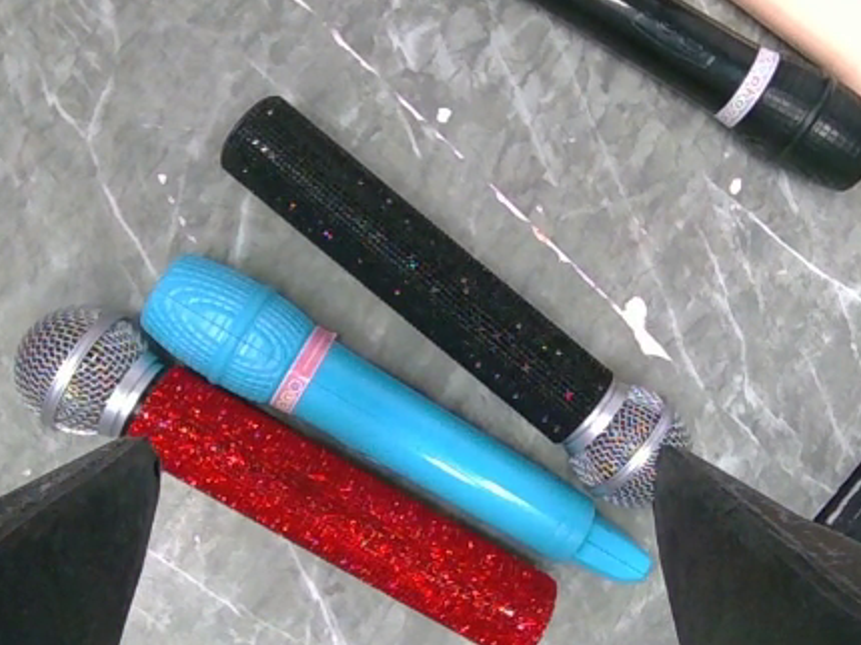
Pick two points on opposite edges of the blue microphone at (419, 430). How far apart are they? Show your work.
Physical size ≈ 22.8 cm
Endpoints: (155, 289), (641, 549)
Apparent size = √((641 − 155)² + (549 − 289)²) = 551 px
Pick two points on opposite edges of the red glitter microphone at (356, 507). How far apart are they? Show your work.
Physical size ≈ 23.2 cm
Endpoints: (24, 337), (553, 608)
Apparent size = √((553 − 24)² + (608 − 337)²) = 594 px
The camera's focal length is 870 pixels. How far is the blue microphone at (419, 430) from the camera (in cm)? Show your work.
Distance from the camera = focal length × physical size ÷ apparent size = 870 × 22.8 ÷ 551 = 36.0 cm
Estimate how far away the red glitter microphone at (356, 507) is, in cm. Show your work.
Distance from the camera = focal length × physical size ÷ apparent size = 870 × 23.2 ÷ 594 = 34.0 cm
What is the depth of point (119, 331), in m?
0.333
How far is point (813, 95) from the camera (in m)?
0.378
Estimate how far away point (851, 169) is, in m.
0.387
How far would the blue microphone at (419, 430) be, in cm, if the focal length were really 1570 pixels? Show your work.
Distance from the camera = focal length × physical size ÷ apparent size = 1570 × 22.8 ÷ 551 = 65.0 cm
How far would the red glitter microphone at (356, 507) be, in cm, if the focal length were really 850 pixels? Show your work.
Distance from the camera = focal length × physical size ÷ apparent size = 850 × 23.2 ÷ 594 = 33.2 cm
